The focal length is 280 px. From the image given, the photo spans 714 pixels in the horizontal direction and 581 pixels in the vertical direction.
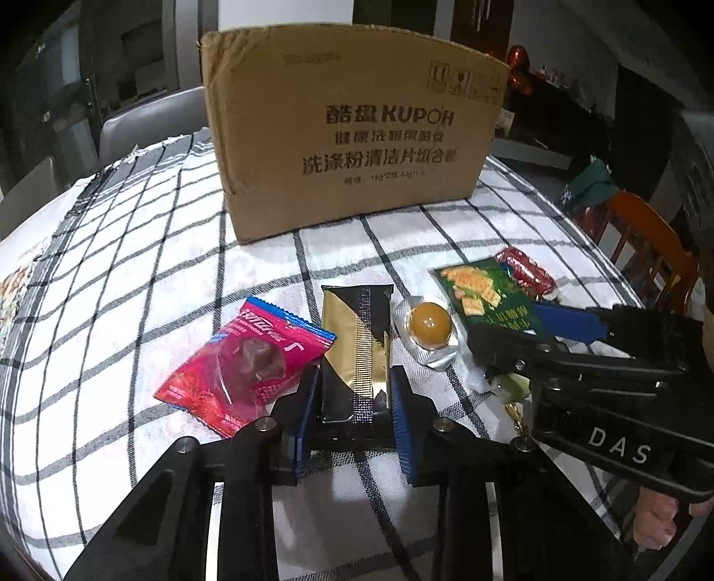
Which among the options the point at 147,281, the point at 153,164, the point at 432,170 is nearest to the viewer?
the point at 147,281

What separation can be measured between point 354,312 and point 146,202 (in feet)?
0.967

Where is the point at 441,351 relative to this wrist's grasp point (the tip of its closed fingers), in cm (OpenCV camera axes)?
(4.7, -0.9, 1.1)

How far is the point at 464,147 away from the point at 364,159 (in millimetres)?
98

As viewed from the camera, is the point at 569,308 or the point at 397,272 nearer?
the point at 569,308

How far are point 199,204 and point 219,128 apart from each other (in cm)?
13.8

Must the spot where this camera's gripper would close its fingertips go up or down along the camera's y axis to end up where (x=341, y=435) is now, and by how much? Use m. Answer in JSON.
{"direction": "down", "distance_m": 0.019}

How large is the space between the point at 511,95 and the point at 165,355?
294.1 cm

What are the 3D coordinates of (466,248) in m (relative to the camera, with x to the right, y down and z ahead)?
(0.090, -0.044, 0.204)

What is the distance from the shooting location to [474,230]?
0.222 metres

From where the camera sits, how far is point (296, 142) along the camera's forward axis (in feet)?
0.472

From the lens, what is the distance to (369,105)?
14.1 cm

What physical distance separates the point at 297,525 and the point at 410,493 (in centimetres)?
5.2

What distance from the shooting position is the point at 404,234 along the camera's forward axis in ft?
0.684

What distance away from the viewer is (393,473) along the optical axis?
10.5cm

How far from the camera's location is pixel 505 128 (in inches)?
73.10

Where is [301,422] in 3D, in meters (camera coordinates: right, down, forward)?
(-0.017, 0.038, 0.081)

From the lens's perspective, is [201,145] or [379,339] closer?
[379,339]

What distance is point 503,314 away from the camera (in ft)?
0.451

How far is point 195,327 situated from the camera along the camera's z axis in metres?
0.145

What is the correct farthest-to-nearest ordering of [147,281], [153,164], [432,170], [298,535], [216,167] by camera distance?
[153,164]
[216,167]
[432,170]
[147,281]
[298,535]

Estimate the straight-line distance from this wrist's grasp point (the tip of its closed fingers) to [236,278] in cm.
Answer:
10.2

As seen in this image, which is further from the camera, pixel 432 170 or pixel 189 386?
pixel 432 170

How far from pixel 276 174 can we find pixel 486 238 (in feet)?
0.583

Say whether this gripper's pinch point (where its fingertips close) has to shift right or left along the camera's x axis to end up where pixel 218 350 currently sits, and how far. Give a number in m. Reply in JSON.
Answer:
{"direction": "left", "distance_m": 0.057}

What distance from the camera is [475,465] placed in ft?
0.191

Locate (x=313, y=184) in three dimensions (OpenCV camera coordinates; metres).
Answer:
(-0.028, -0.082, 0.175)
